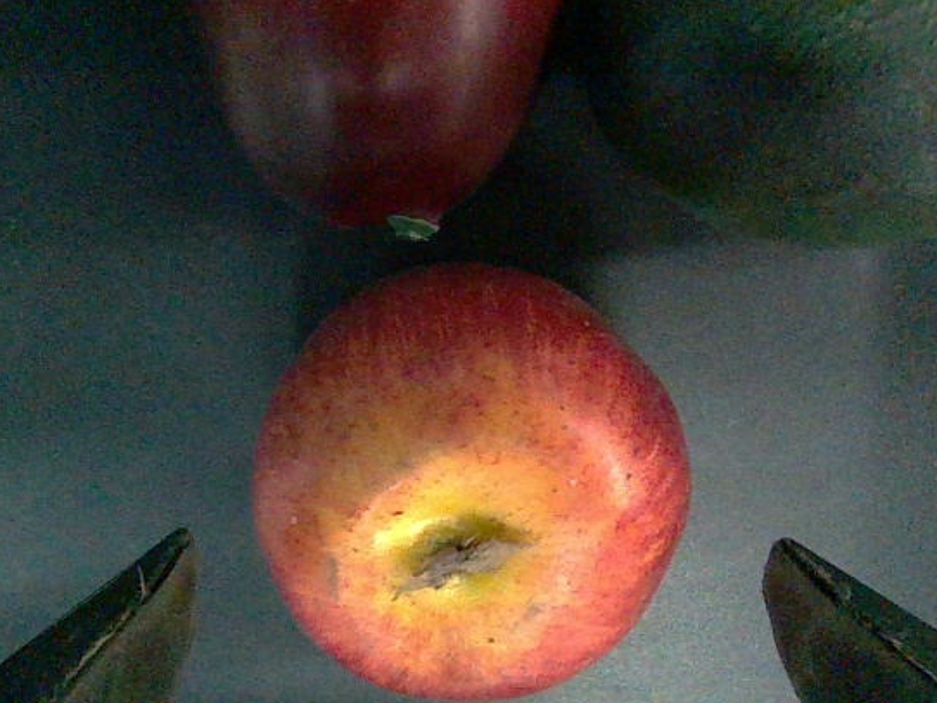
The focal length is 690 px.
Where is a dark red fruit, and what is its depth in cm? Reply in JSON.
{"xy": [374, 94], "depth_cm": 9.9}
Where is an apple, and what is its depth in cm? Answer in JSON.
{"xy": [472, 484], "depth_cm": 10.1}
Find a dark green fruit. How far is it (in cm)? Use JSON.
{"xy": [787, 104], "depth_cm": 9.4}
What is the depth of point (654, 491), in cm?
10.6
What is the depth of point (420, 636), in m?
0.109
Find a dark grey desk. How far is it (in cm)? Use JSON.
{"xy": [26, 327], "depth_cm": 16.1}
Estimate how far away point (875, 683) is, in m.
0.079
